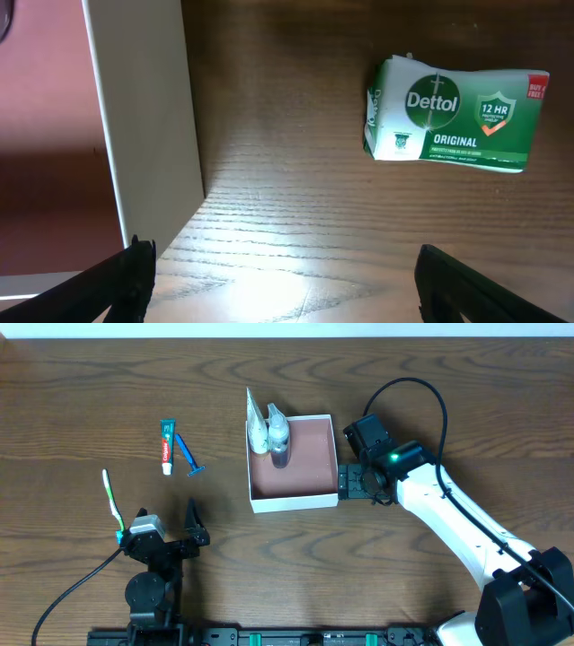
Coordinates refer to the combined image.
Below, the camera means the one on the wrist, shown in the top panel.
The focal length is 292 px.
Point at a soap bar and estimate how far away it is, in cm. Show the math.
Location: (453, 123)
Opposite edges: (367, 103), (536, 120)
Size in the image = sqrt((536 - 367)^2 + (120 - 103)^2) = 170 px
Real size ≈ 8.9 cm
Depth = focal length * real size / size in the image = 292 * 8.9 / 170 = 15.3 cm
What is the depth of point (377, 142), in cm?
15.8
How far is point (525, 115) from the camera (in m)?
0.151
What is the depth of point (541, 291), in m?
0.204
